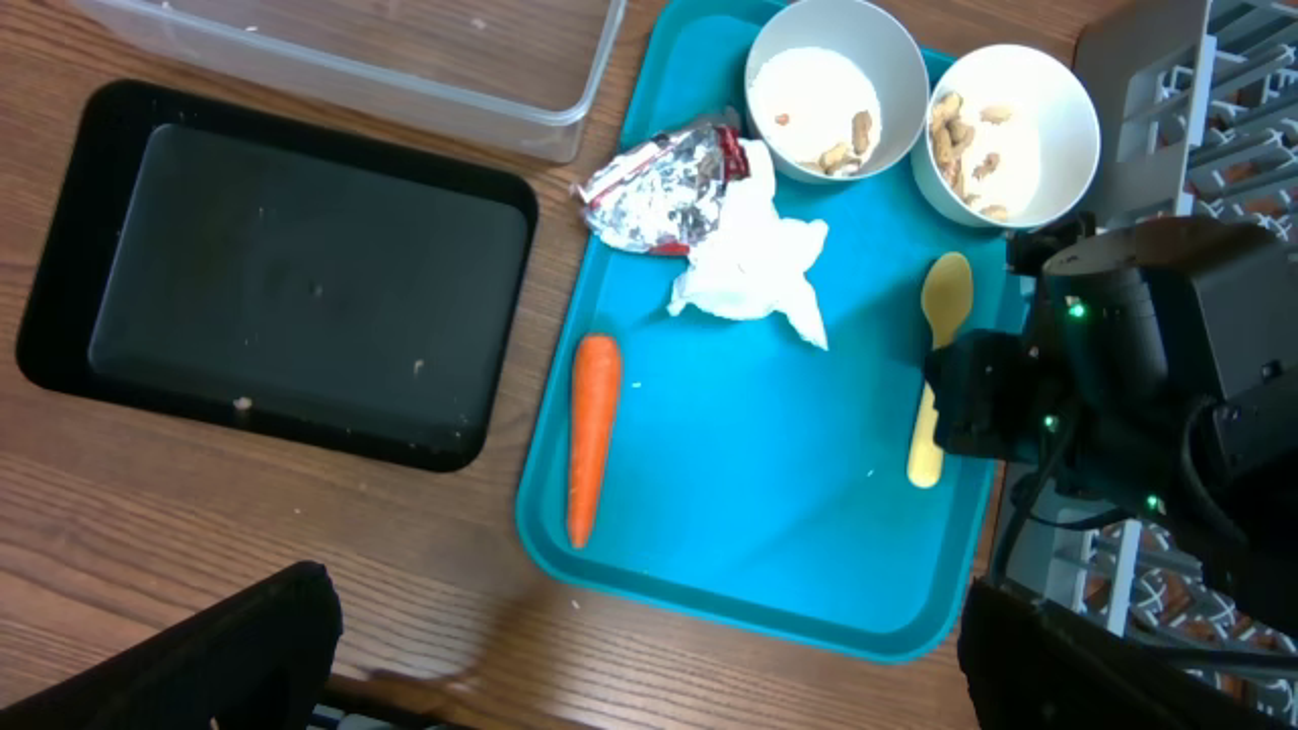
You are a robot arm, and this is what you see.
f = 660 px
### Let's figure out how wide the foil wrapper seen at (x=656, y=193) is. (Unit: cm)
roughly 6.8 centimeters

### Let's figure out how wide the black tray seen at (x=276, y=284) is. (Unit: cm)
roughly 27.2 centimeters

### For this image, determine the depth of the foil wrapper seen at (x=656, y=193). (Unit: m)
roughly 0.413 meters

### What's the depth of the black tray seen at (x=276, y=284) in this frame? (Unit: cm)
roughly 41.9 centimeters

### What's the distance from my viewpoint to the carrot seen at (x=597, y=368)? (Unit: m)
roughly 0.408 meters

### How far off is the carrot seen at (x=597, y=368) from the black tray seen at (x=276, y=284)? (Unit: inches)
roughly 8.4 inches

